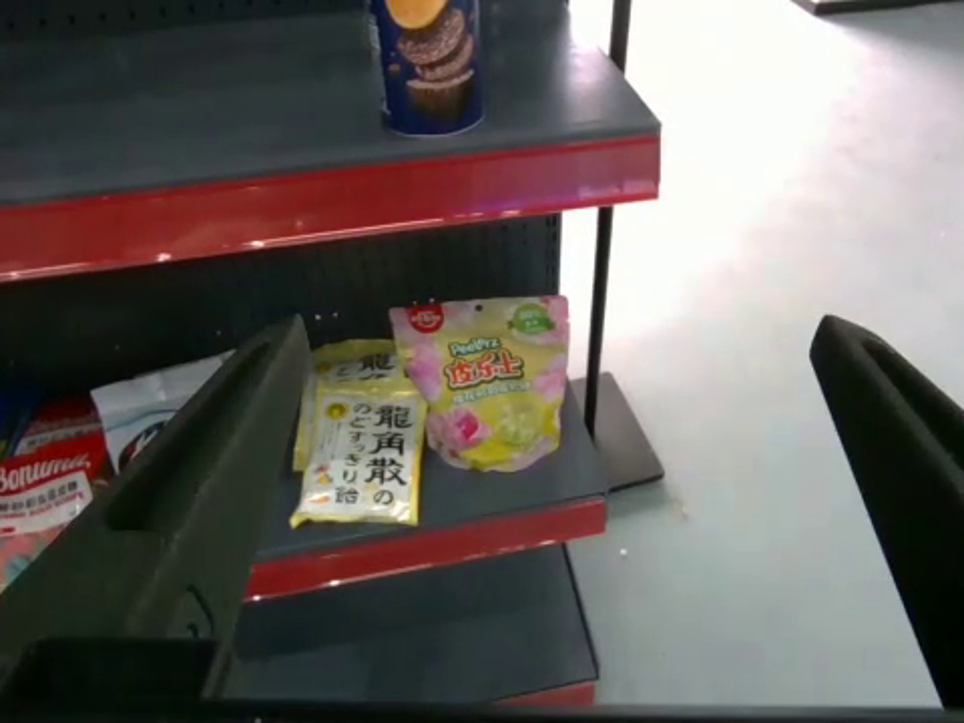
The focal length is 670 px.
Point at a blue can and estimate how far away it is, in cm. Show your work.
Pixel: (424, 37)
Endpoints: (380, 69), (478, 63)
Size in the image = sqrt((478 - 380)**2 + (69 - 63)**2) = 98 px
True size ~ 5.7 cm
Distance = focal length * true size / size in the image = 670 * 5.7 / 98 = 39.0 cm
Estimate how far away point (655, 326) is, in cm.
171.8
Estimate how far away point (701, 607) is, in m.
1.191
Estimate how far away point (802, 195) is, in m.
2.122
